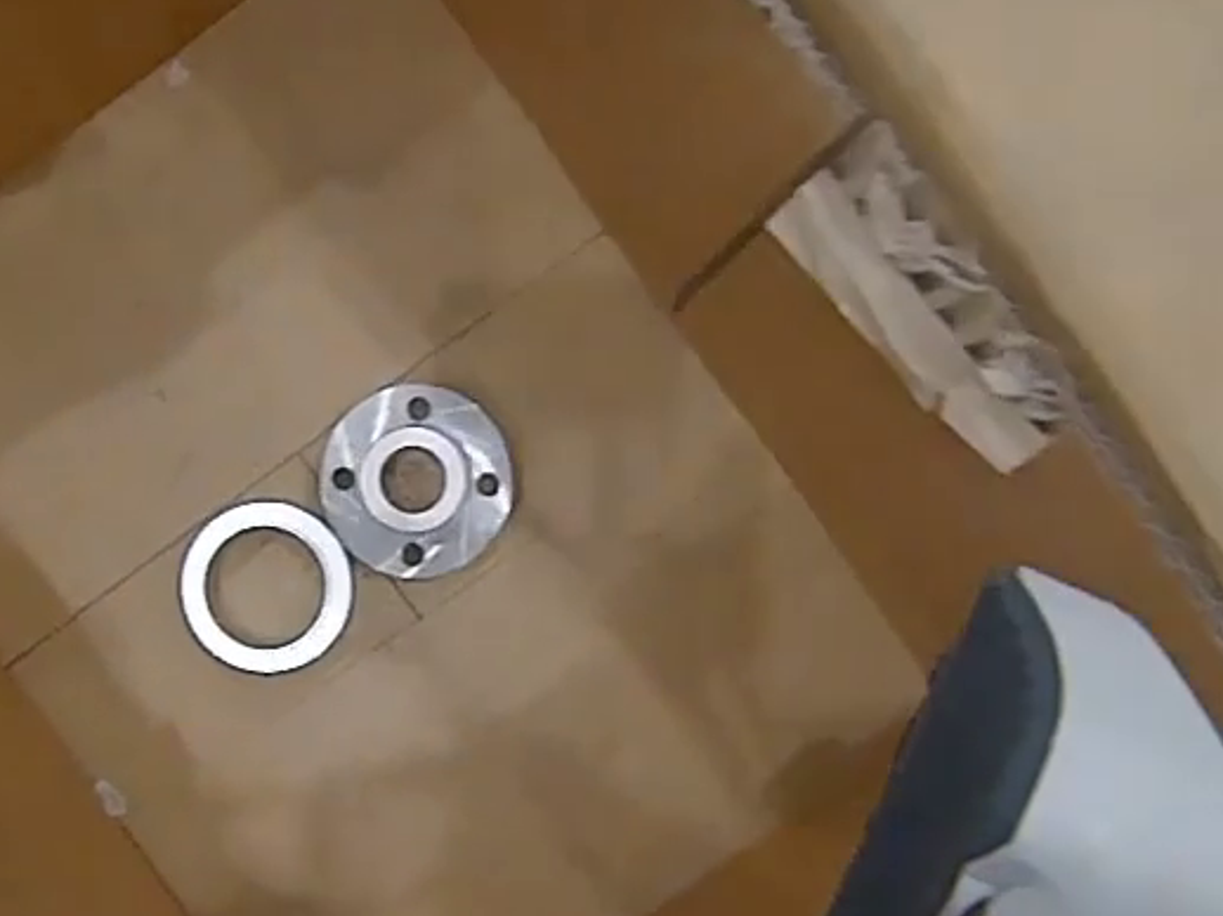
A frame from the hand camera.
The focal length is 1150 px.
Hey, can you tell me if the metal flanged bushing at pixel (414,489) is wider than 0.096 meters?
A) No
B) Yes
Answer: A
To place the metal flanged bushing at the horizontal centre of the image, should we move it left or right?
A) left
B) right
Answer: B
